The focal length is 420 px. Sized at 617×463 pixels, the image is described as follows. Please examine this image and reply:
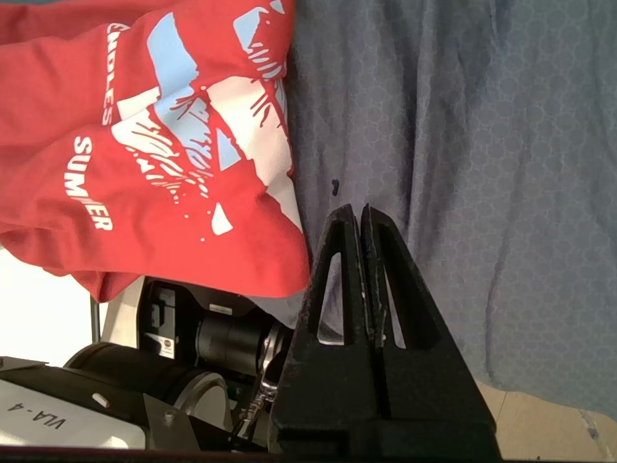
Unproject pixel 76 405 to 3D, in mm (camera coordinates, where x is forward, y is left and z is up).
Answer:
(406, 225, -169)

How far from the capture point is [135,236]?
0.757ft

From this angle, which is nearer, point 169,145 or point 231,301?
point 169,145

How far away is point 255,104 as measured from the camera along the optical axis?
0.635 ft

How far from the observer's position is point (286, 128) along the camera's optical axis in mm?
203

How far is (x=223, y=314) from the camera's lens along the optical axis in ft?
2.511

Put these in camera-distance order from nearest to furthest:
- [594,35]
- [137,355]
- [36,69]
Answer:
[594,35], [36,69], [137,355]

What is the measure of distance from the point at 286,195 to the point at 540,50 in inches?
5.20

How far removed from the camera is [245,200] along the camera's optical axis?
21.0 cm

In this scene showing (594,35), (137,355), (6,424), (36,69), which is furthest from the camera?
(137,355)

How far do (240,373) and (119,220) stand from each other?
0.602 m

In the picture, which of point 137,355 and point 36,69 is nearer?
point 36,69

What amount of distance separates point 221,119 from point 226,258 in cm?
7.3

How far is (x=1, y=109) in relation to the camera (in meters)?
0.239

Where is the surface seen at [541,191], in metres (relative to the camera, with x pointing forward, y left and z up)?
(0.184, -0.105, 0.018)

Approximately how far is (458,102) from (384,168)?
4.5 centimetres

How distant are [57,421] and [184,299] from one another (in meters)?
0.406

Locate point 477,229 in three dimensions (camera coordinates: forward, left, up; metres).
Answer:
(0.198, -0.082, 0.001)

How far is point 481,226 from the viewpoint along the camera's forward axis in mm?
197

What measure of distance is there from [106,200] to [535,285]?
8.82 inches

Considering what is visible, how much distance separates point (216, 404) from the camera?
20.83 inches

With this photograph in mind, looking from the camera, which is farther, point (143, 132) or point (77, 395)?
point (77, 395)

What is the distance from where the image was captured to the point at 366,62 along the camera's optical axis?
0.649ft
